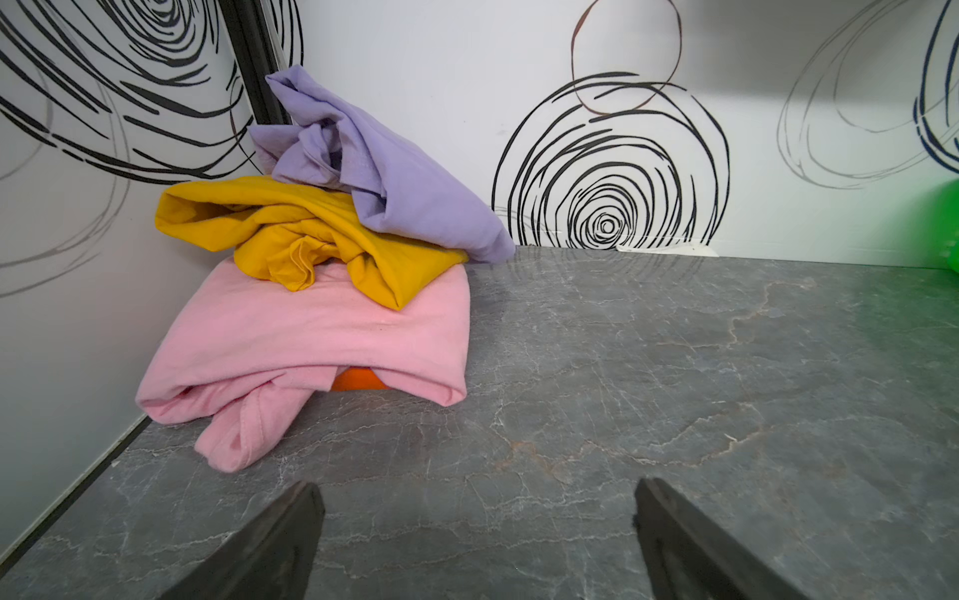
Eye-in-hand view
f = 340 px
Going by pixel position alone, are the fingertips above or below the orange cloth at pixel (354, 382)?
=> The fingertips appear below the orange cloth at pixel (354, 382) in the photo.
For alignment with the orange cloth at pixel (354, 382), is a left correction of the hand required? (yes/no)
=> Yes.
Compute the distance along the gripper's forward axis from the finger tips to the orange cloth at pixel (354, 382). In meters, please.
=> Ignoring sideways offset, the orange cloth at pixel (354, 382) is ahead of the fingertips along the gripper's pointing direction by 0.138 meters.
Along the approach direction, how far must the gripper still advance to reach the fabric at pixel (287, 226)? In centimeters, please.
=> The forward offset of the fabric at pixel (287, 226) from the gripper's fingertips along the tool axis is 17.5 centimeters.
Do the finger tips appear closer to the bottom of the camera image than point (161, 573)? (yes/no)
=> No.
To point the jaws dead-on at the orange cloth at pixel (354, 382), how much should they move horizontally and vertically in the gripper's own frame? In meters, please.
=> In the tool frame, pointing the fingers straight at the orange cloth at pixel (354, 382) calls for a shift of 0.092 meters left and 0.075 meters down.
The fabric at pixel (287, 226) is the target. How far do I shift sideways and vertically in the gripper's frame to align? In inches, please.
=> To center the fabric at pixel (287, 226) on the tool axis, the gripper moves 5.3 inches left and 1.0 inches up.
